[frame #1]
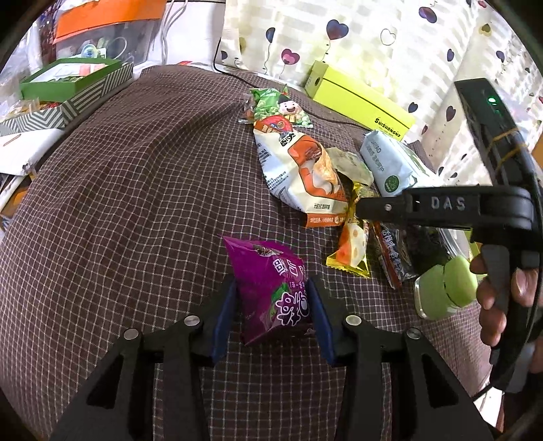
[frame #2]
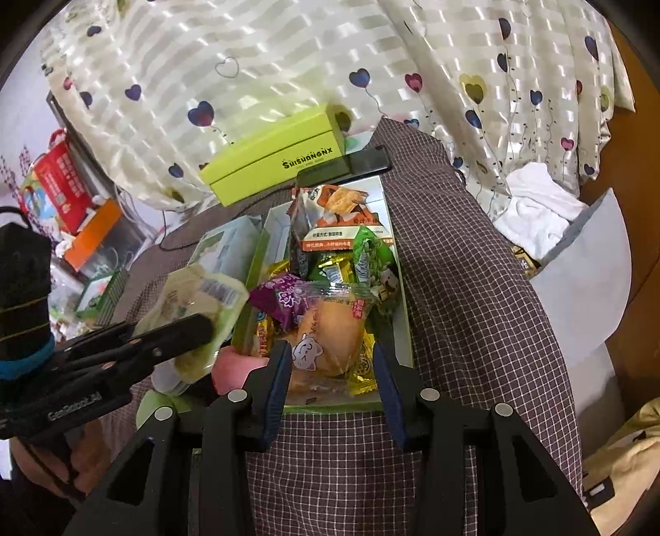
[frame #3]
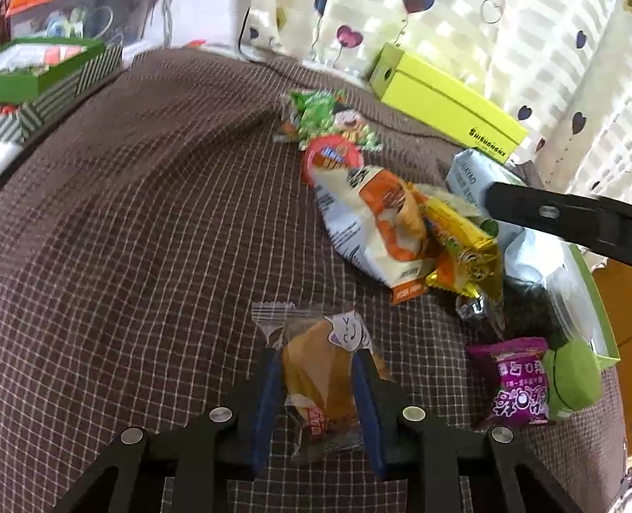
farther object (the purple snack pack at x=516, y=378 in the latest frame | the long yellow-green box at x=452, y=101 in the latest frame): the long yellow-green box
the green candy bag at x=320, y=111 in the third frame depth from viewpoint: 0.224 metres
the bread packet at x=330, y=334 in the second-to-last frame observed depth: 0.159 metres
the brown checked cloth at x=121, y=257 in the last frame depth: 0.133 metres
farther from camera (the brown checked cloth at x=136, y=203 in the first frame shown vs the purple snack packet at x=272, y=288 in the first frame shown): the brown checked cloth
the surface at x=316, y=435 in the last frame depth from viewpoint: 0.113 metres
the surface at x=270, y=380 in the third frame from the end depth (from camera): 0.099 metres
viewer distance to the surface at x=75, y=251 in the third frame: 0.124 metres
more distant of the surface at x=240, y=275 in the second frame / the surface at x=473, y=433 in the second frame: the surface at x=240, y=275 in the second frame
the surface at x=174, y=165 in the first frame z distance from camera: 0.158 metres
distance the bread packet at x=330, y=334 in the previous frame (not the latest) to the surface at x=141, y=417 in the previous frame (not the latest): 0.195 metres
